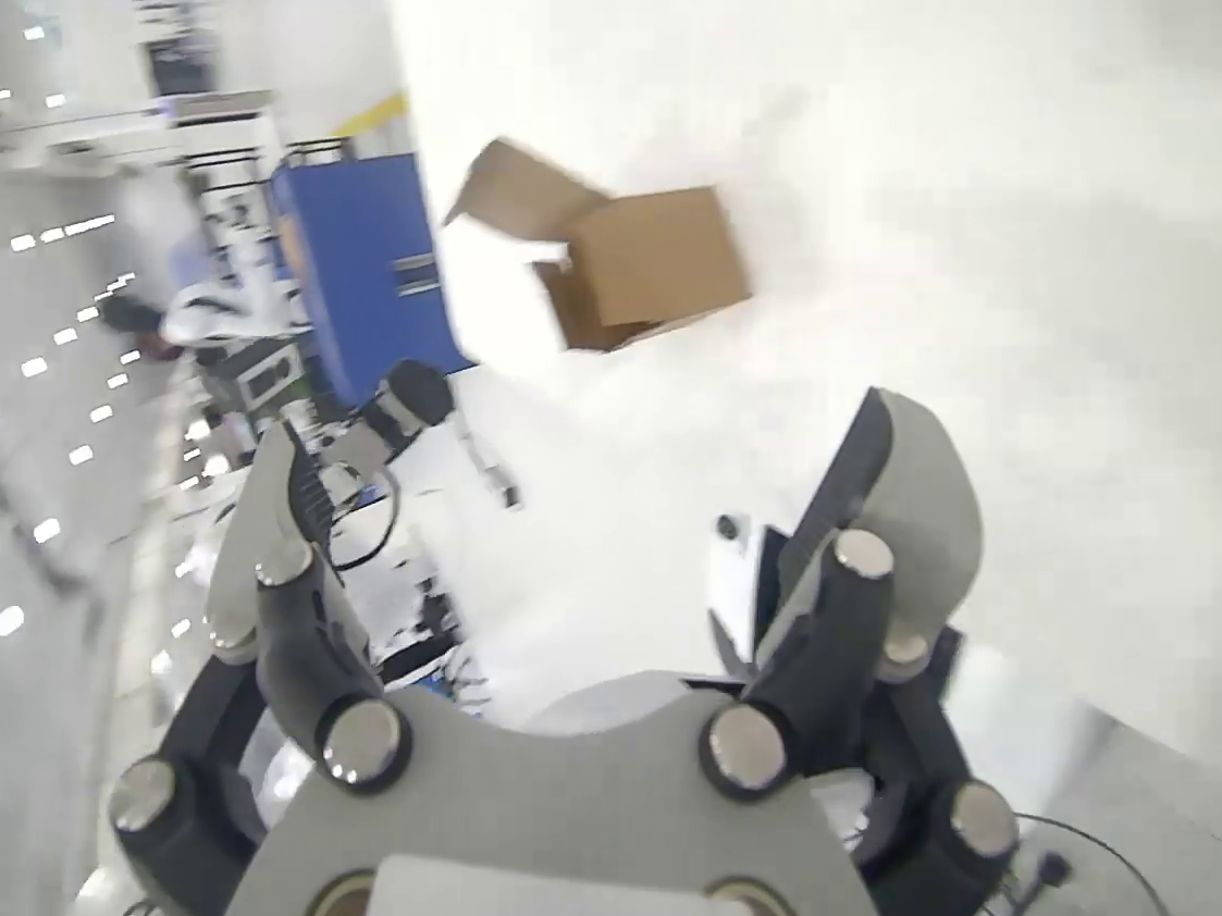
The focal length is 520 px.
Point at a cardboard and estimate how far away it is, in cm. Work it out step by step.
Pixel: (645, 264)
Endpoints: (576, 348), (611, 197)
Size in pixels = sqrt((611 - 576)**2 + (348 - 197)**2) = 155 px
Actual size ~ 10.6 cm
Depth = focal length * actual size / size in pixels = 520 * 10.6 / 155 = 35.6 cm
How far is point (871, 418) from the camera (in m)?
0.093
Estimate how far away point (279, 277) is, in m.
2.026
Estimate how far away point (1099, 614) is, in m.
0.233
